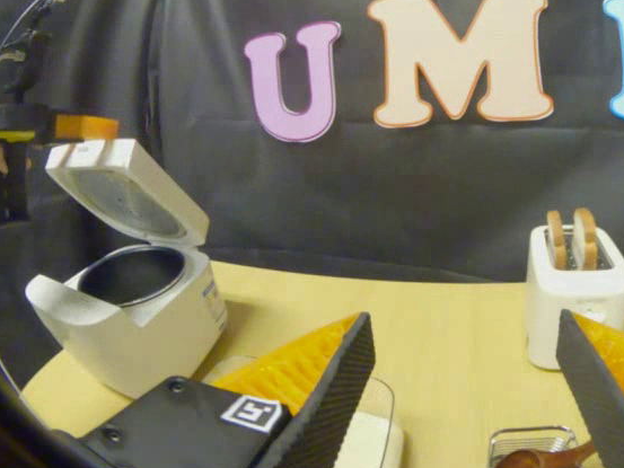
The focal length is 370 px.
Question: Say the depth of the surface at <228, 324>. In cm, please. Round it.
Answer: around 64 cm

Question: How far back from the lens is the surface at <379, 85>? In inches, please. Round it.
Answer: around 26 in

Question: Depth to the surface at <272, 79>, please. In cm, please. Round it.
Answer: around 78 cm

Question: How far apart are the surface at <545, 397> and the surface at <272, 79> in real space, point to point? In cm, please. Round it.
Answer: around 86 cm

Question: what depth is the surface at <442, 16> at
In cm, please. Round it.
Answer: around 53 cm

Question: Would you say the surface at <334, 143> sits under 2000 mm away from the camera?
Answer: yes

